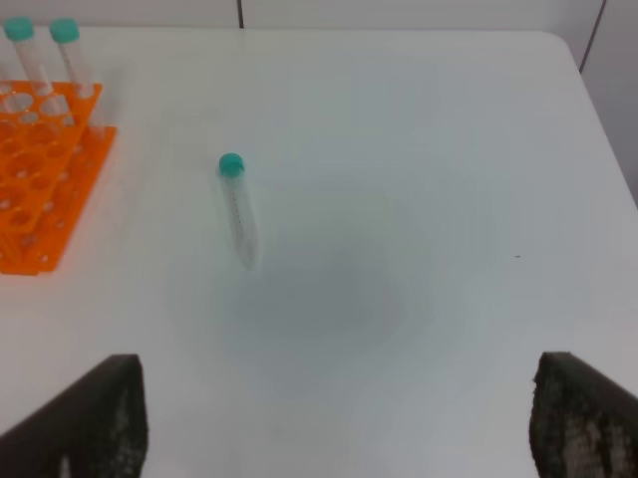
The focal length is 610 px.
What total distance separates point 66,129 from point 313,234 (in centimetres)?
21.3

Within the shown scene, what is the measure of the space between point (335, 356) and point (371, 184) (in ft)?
0.557

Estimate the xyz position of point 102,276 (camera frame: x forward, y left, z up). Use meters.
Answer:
(0.450, 0.160, -0.027)

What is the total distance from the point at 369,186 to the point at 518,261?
13.6cm

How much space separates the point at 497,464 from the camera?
0.364 meters

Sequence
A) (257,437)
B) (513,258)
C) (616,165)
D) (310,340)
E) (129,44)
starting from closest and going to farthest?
(257,437) → (310,340) → (513,258) → (616,165) → (129,44)

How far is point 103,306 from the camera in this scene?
17.00 inches

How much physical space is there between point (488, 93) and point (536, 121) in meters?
0.058

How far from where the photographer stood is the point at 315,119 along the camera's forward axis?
575mm

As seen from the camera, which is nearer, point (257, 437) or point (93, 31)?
point (257, 437)

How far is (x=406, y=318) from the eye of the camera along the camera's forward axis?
1.411 feet

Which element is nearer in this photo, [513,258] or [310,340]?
[310,340]

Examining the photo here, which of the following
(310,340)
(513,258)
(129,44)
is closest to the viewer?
(310,340)

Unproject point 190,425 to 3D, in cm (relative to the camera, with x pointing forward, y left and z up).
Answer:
(37.5, 7.9, -11.4)

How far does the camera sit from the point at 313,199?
505 mm

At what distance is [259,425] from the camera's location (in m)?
0.376

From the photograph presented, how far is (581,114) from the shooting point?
23.22 inches

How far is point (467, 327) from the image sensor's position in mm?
427

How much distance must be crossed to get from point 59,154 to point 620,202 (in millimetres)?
453

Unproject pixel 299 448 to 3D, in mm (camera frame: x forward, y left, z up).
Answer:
(367, 12, -126)

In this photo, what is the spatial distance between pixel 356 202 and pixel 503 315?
0.490 feet

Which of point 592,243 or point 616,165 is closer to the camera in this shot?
point 592,243

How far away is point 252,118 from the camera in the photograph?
22.61 inches
